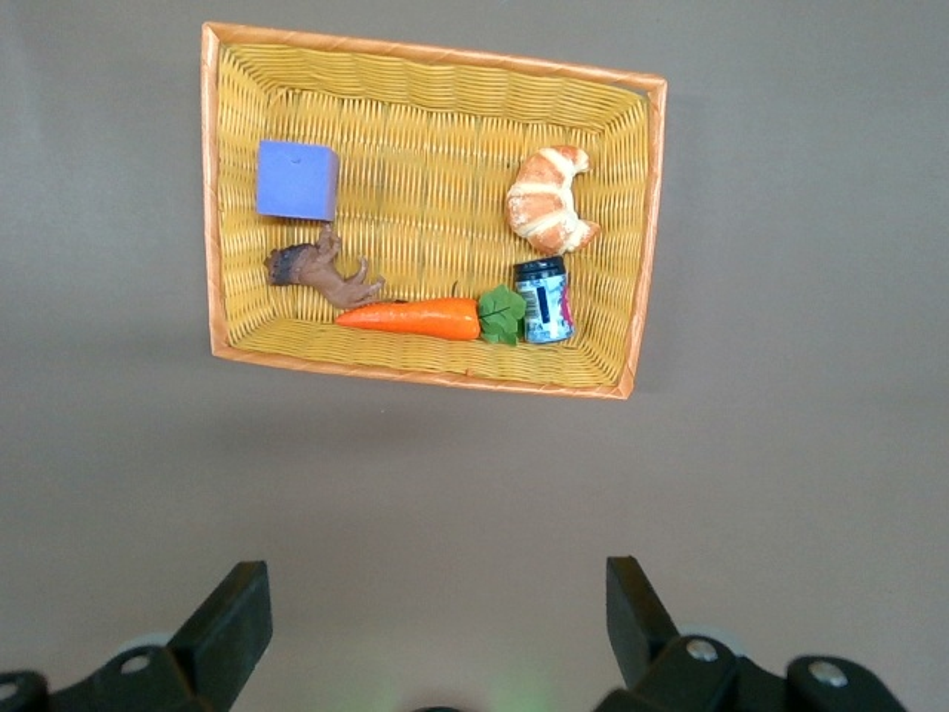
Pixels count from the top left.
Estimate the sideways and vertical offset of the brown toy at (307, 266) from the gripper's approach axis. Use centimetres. 14.5 centimetres to the left, then 10.2 centimetres up.
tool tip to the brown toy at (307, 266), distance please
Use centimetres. ~42.7 centimetres.
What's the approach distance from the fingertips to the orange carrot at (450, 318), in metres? ~0.390 metres.
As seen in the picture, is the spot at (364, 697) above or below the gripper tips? Below.
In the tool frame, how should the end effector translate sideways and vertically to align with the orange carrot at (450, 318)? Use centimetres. 1.2 centimetres to the left, then 5.3 centimetres up.
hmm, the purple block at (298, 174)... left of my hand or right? Left.
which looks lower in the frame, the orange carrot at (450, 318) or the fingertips The fingertips.
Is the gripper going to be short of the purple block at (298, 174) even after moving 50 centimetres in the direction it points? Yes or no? No.
